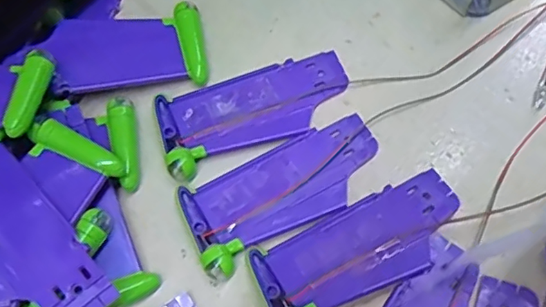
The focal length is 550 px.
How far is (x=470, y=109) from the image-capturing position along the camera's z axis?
0.830ft

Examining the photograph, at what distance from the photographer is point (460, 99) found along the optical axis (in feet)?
0.84

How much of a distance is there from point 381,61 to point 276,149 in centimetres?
6.8

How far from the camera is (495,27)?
0.876 ft

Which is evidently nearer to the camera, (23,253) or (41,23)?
(23,253)

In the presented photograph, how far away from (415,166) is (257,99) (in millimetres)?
78

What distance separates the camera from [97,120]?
0.828 feet

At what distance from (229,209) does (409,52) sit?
11.5cm

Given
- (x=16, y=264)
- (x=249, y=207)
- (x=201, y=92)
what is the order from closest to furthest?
(x=16, y=264)
(x=249, y=207)
(x=201, y=92)

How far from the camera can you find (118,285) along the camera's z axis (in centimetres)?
21.9

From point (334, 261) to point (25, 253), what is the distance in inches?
4.68

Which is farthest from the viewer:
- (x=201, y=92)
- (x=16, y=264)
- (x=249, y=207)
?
(x=201, y=92)

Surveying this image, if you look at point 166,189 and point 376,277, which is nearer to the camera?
point 376,277

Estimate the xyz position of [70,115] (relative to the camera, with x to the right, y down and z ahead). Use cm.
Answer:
(-9.0, -1.7, 24.6)

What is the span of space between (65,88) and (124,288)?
0.09m

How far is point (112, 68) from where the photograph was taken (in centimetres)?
25.6

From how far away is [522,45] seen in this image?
0.26 meters

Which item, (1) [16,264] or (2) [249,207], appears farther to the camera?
(2) [249,207]

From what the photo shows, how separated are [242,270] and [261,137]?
0.196 feet

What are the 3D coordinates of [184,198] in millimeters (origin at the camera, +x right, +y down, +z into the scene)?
(-38, 20, 238)

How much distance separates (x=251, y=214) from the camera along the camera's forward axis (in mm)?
233

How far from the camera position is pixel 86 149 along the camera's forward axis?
230 millimetres

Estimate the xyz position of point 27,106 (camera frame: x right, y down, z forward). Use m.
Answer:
(-0.100, -0.019, 0.225)
